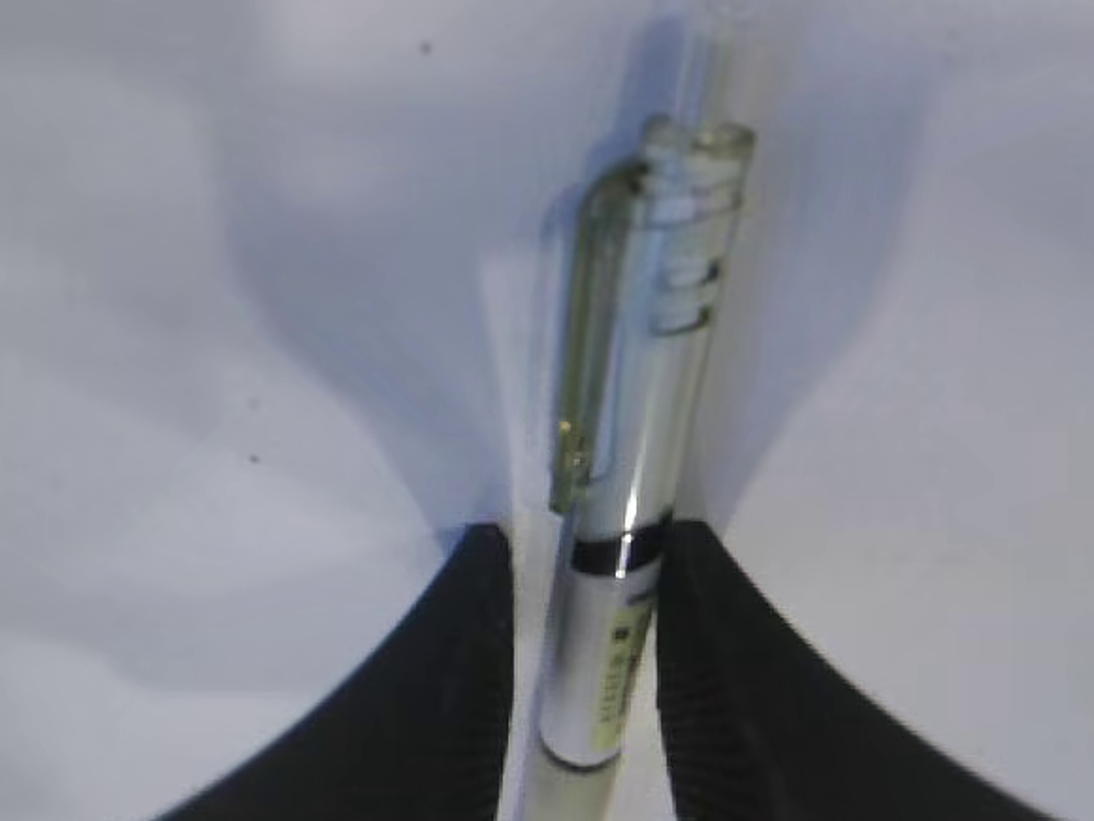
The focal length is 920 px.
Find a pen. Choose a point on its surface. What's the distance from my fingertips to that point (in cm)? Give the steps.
Where the fingertips would meet: pixel (580, 549), depth: about 12.1 cm
Pen: pixel (658, 217), depth: about 9.3 cm
Ahead = object depth - fingertip depth = 9.3 - 12.1 = -2.8 cm
Right of the fingertips: about 0.8 cm
Down from the fingertips: about -3.9 cm
Straight-line distance = sqrt(ahead^2 + right^2 + down^2) = sqrt((-2.8)^2 + 0.8^2 + (-3.9)^2) = 4.9 cm
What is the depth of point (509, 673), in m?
0.11
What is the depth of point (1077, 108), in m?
0.09
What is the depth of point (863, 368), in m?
0.10
